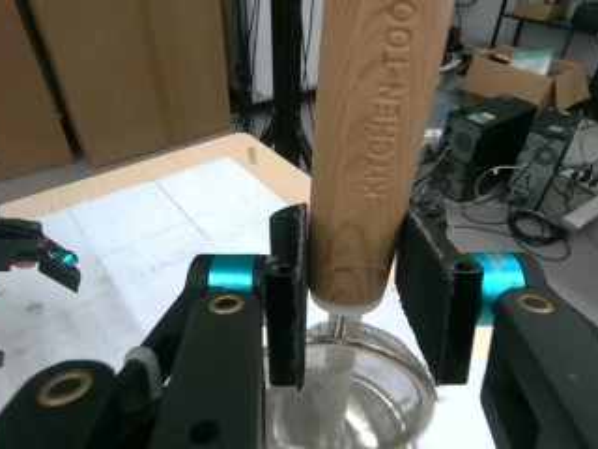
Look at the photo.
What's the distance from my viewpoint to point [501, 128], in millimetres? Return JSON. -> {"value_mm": 1566}
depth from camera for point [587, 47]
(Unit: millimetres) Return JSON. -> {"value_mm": 2644}
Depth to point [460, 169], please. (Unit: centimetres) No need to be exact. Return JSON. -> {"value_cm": 166}
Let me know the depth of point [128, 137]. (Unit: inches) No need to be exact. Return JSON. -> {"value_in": 77}
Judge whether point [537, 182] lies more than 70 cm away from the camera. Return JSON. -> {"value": true}
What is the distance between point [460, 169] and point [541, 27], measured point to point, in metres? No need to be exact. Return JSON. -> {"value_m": 2.00}
